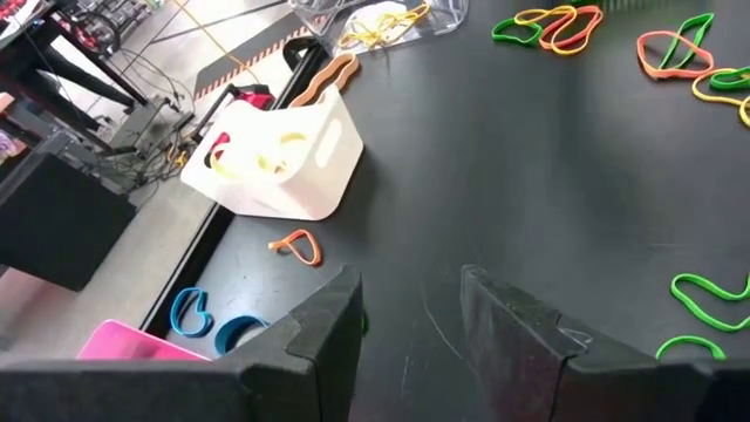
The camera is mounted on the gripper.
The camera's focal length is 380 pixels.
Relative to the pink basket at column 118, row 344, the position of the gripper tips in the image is higher.
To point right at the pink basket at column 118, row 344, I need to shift 0.279 m left and 0.203 m down.
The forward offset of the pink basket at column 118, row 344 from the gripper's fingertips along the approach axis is 0.221 m.
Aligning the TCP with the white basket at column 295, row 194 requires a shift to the left.
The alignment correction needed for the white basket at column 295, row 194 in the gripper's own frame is 0.094 m left and 0.056 m down.
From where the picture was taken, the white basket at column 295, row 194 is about 0.383 m away.
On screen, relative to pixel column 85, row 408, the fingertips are higher.
